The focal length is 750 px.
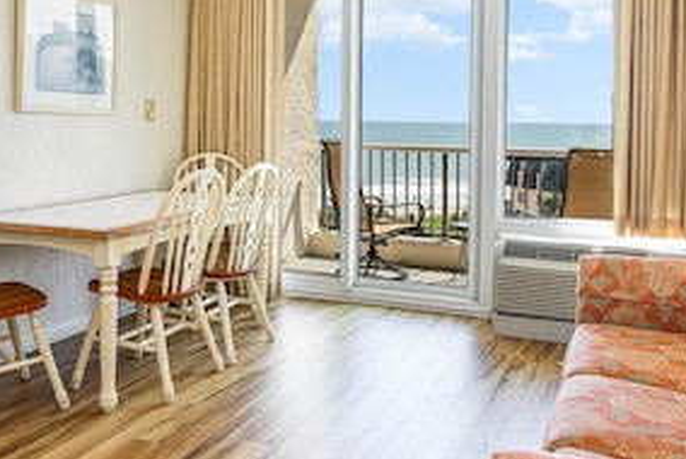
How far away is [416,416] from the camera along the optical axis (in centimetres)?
309

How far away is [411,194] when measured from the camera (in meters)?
5.41

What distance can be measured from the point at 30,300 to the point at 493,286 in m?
2.47

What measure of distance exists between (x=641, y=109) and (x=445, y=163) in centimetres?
151

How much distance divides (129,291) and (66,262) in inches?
35.4

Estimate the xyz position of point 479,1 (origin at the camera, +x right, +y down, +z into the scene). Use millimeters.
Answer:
(821, -1383, 4415)

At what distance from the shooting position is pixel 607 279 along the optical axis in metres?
2.72

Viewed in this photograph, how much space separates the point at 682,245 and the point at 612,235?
0.36 m

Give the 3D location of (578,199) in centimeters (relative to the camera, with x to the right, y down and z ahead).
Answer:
(140, -20, 452)

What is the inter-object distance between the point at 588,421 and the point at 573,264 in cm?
238

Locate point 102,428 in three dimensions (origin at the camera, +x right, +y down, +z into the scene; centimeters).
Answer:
(-91, 74, 293)

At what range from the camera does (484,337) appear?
423cm

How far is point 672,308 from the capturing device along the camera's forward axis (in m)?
2.64

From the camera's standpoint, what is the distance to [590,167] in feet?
14.6

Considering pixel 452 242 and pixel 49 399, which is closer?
pixel 49 399

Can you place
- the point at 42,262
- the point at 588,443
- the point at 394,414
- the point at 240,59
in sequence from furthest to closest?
1. the point at 240,59
2. the point at 42,262
3. the point at 394,414
4. the point at 588,443

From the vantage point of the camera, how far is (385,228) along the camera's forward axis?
512 centimetres

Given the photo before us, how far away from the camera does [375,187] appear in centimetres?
524

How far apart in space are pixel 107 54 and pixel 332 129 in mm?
1575

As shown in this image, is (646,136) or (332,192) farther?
(332,192)

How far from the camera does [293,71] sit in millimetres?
5128

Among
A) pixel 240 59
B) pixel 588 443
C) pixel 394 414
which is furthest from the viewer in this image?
pixel 240 59

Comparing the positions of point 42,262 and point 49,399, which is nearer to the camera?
point 49,399
